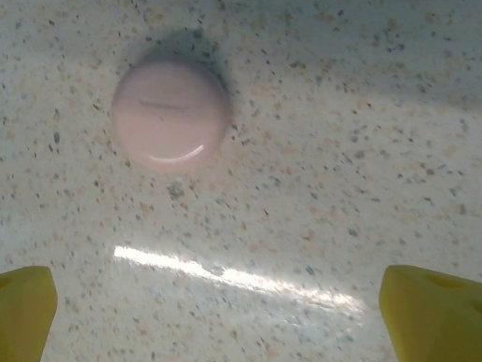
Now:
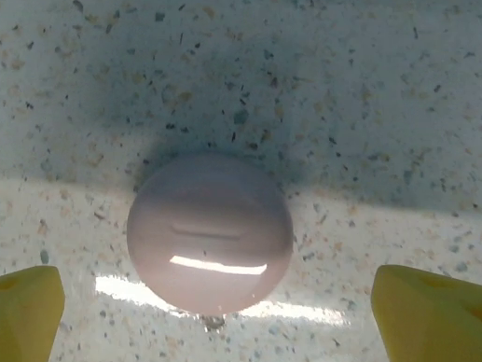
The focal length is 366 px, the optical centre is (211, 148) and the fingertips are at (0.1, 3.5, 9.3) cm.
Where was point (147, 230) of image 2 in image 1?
[123, 103]
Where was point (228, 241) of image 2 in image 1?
[178, 110]
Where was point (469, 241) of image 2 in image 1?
[365, 133]
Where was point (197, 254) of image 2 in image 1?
[155, 119]
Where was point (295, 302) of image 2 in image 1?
[235, 178]
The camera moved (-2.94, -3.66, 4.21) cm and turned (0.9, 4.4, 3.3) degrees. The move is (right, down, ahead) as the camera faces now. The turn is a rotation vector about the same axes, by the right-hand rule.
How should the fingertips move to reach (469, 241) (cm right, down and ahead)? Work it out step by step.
Same point in image 1: (365, 133)
Lens distortion: small
Corrected for the turn = (365, 133) rotated by (-0.9, -4.4, -3.3) degrees = (332, 131)
Parallax in x = 332 - 469 = -137 px
Pixels from centre = 332 - 211 = 121 px
Depth = (focal length * move right - pixels from centre * move ahead) / parallax = (366 * (-2.94) - 121 * 4.21) / (-137) = (-1076.04 - 509.41) / (-137) = -1585.45 / (-137) = 11.6 cm
Right of the camera = (x - centre x) * depth / focal length = (469 - 211) * 11.6 / 366 = 8.2 cm
Down from the camera = (y - centre y) * depth / focal length = (241 - 148) * 11.6 / 366 = 2.9 cm
From the fingertips = (right, down, depth) - fingertips = (8.2, 2.9, 11.6) - (0.1, 3.5, 9.3) = (8.1, -0.6, 2.3) cm
Between the fingers? no
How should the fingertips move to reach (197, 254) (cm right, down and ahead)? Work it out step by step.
Same point in image 1: (155, 119)
Lens distortion: small
Corrected for the turn = (155, 119) rotated by (-0.9, -4.4, -3.3) degrees = (124, 129)
Parallax in y = 129 - 254 = -125 px
Pixels from centre = 129 - 148 = -19 px
Depth = (focal length * move down - pixels from centre * move ahead) / parallax = (366 * (-3.66) - (-19) * 4.21) / (-125) = (-1339.56 - (-79.99)) / (-125) = -1259.57 / (-125) = 10.1 cm
Right of the camera = (x - centre x) * depth / focal length = (197 - 211) * 10.1 / 366 = -0.4 cm
Down from the camera = (y - centre y) * depth / focal length = (254 - 148) * 10.1 / 366 = 2.9 cm
From the fingertips = (right, down, depth) - fingertips = (-0.4, 2.9, 10.1) - (0.1, 3.5, 9.3) = (-0.5, -0.6, 0.8) cm
Between the fingers? maybe
